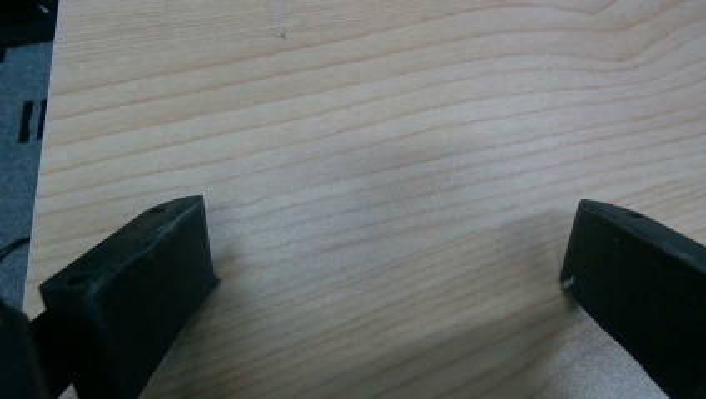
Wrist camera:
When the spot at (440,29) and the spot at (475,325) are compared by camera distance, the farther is the spot at (440,29).
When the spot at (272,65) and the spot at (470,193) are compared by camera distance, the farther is the spot at (272,65).
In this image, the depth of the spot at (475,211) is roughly 10 centimeters.
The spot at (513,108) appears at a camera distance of 12 centimeters.
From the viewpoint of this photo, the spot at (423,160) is 11 centimeters away.
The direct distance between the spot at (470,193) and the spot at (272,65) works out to 8 centimeters.
